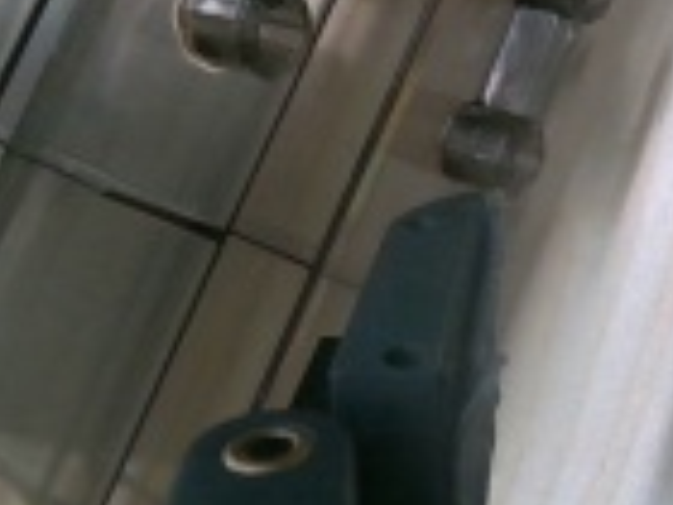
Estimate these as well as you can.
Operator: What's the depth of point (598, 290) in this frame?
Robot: 14.0 centimeters from the camera.
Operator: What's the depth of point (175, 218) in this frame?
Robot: 12.4 centimeters from the camera.
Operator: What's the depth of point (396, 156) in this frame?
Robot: 13.1 centimeters from the camera.
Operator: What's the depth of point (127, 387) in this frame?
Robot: 12.7 centimeters from the camera.
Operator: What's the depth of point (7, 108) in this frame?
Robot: 10.7 centimeters from the camera.
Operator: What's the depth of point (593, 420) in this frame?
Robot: 13.7 centimeters from the camera.
